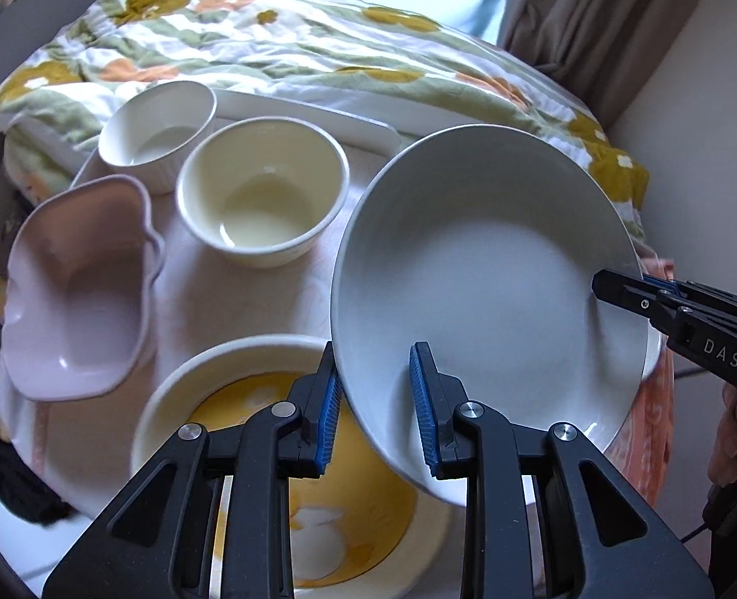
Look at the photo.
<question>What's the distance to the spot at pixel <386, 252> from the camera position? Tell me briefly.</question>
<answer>I'd estimate 5.0 in.</answer>
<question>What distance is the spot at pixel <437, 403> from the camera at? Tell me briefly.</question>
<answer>About 3.1 in from the camera.</answer>
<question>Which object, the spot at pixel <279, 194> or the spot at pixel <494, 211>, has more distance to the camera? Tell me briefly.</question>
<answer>I think the spot at pixel <279, 194>.</answer>
